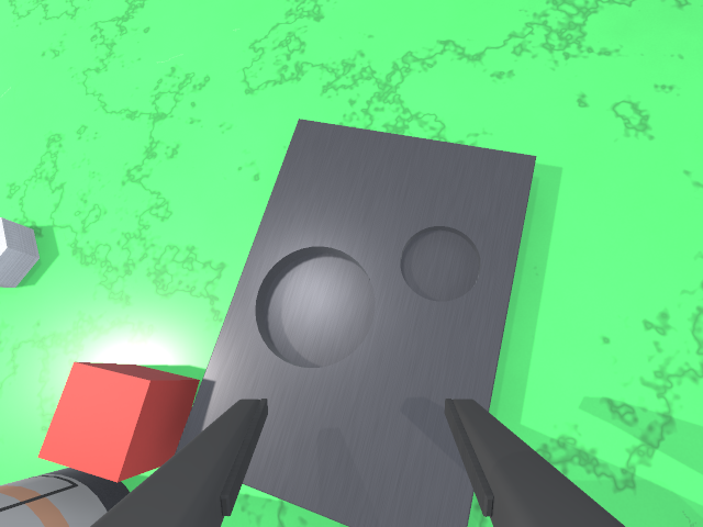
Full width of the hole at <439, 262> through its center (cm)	3 cm
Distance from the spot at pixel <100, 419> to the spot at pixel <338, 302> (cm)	10 cm
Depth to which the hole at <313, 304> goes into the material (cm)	1 cm
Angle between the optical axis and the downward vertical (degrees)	19°
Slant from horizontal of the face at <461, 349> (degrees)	0°
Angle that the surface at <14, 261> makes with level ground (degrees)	90°
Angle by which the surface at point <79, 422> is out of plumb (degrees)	90°
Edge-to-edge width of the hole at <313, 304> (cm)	5 cm
